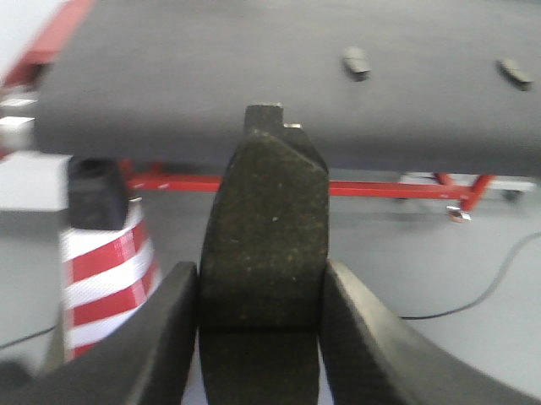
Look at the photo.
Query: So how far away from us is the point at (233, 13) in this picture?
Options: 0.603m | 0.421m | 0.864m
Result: 0.864m
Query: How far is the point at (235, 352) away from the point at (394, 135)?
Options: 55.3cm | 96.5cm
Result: 55.3cm
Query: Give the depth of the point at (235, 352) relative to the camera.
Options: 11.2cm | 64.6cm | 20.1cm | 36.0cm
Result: 11.2cm
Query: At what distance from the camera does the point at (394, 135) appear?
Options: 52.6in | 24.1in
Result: 24.1in
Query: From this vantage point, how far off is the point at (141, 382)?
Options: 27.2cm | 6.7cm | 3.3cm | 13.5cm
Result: 6.7cm
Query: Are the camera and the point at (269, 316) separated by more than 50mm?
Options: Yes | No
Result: Yes
